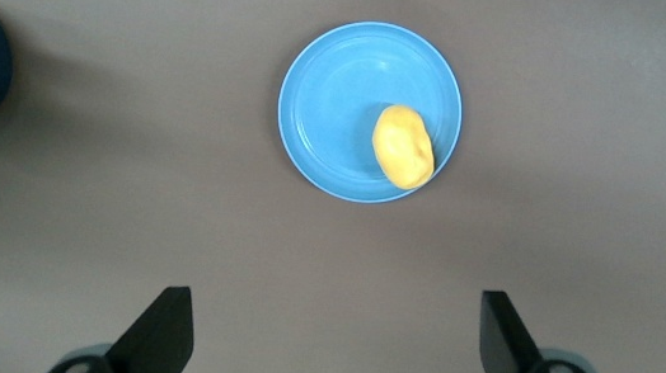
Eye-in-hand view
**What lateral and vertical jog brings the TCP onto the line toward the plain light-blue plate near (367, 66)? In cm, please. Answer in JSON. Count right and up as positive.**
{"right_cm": 0.9, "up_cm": 7.7}

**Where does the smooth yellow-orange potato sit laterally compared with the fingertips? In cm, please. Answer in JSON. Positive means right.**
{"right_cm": 4.4}

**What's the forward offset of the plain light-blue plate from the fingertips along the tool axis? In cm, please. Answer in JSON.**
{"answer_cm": 38.9}

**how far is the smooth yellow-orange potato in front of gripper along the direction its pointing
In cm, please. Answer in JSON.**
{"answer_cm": 34.2}

